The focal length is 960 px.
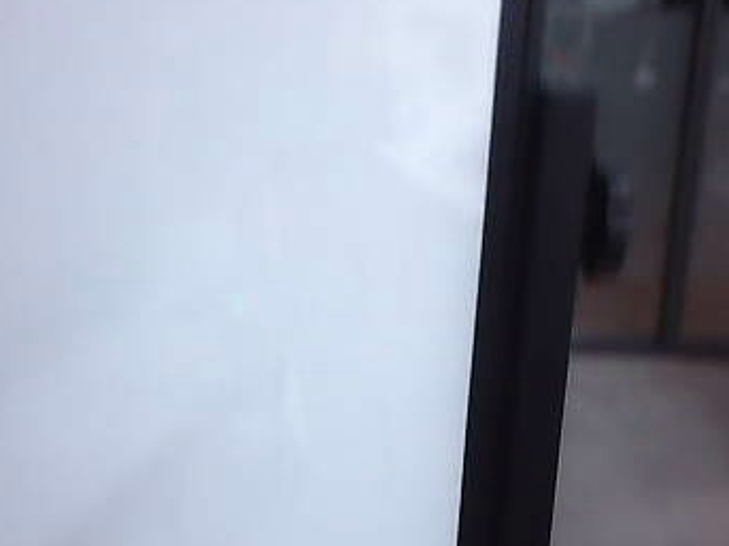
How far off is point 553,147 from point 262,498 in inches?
7.45

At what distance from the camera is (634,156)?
9.138ft

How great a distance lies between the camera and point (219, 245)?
1.236ft

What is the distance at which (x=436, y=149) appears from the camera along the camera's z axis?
0.373m

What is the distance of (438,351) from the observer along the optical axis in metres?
0.394

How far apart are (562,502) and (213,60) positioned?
2.021 metres

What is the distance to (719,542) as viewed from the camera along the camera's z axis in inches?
81.51

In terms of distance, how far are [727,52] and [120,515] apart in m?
2.663

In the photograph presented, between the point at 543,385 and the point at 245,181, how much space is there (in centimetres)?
14.2

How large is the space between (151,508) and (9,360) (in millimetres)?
84

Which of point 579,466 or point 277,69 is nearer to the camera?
point 277,69

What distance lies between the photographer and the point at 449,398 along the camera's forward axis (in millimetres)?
400

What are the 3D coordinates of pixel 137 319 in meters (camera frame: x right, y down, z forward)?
(-0.089, 0.018, 0.383)

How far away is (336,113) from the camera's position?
0.367 metres

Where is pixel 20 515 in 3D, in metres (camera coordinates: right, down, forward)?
(-0.141, 0.100, 0.404)

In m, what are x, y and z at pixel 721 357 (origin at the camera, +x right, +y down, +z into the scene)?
(1.155, 0.275, 3.080)

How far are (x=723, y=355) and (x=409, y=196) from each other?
9.608 ft

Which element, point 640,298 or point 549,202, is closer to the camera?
point 549,202

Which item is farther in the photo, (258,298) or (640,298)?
(640,298)

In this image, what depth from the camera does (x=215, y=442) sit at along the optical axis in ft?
1.314

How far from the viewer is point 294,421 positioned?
0.400 m
